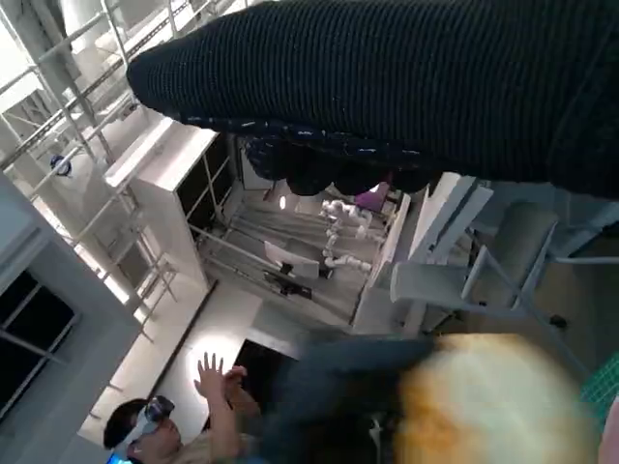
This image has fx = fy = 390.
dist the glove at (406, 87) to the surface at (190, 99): 5 centimeters.
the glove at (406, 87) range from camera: 7 centimeters.
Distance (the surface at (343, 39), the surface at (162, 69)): 4 centimeters.
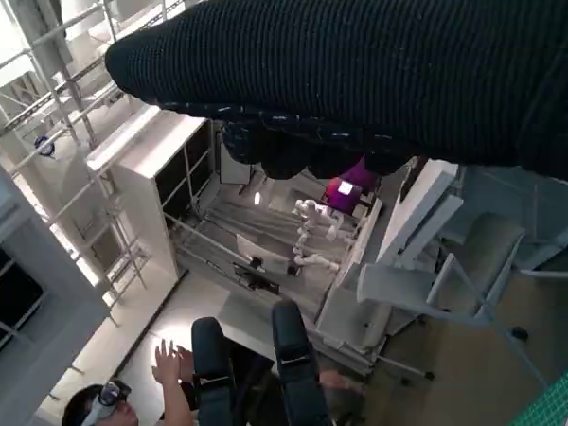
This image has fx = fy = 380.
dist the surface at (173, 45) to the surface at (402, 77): 5 centimeters.
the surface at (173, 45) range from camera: 8 centimeters.
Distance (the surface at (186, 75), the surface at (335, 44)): 3 centimeters.
